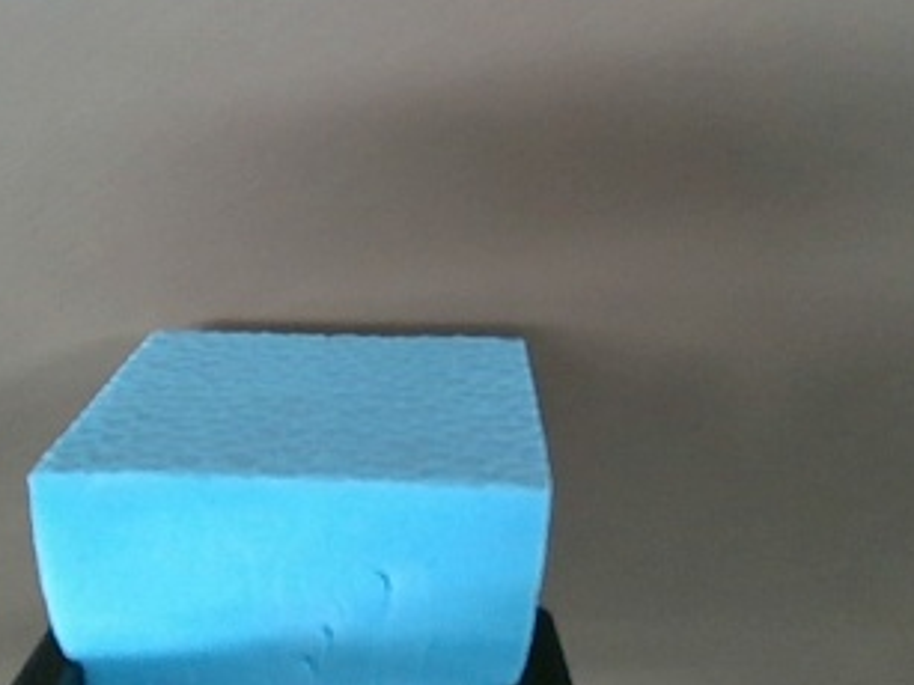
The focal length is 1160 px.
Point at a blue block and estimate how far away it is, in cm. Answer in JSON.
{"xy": [293, 525], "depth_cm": 13.4}
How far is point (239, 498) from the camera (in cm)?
13.3
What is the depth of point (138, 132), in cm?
18.9
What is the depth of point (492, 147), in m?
0.189
